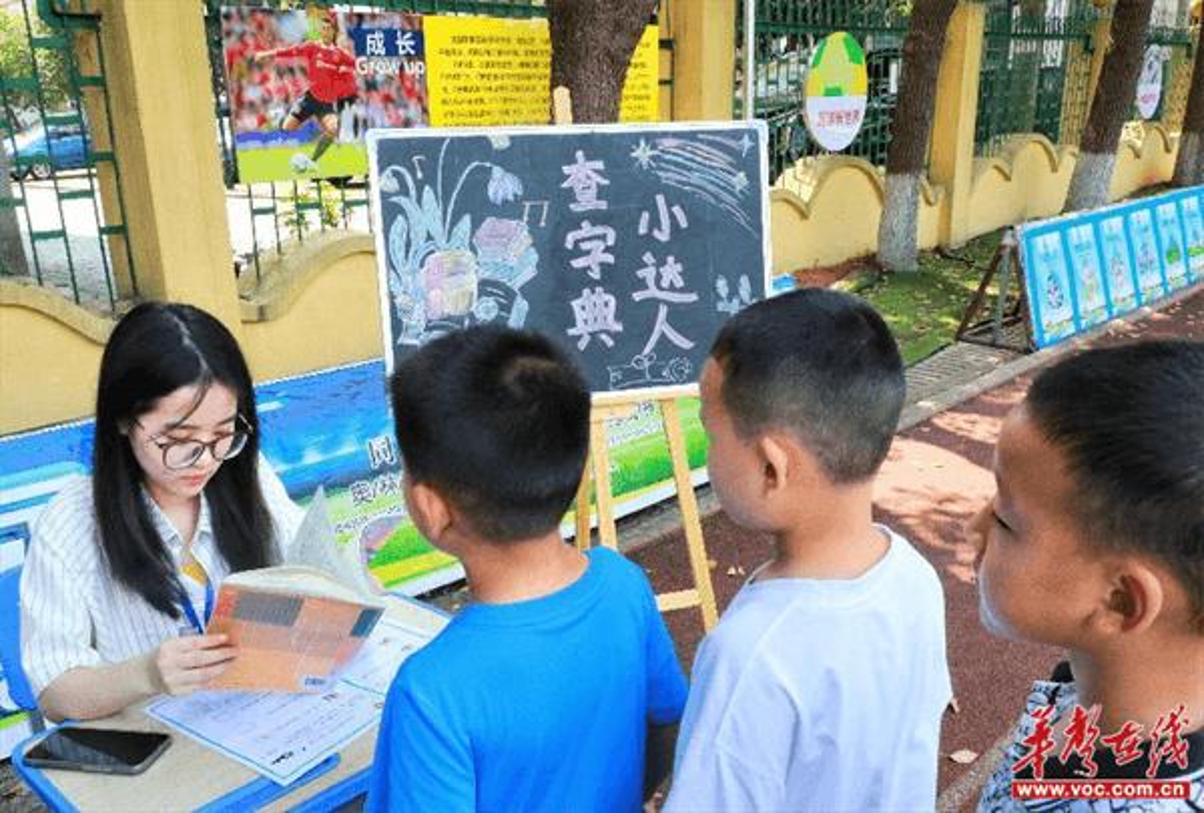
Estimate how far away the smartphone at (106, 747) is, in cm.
167.2
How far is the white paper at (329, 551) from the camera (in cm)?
178.1
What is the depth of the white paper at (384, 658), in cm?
197.5
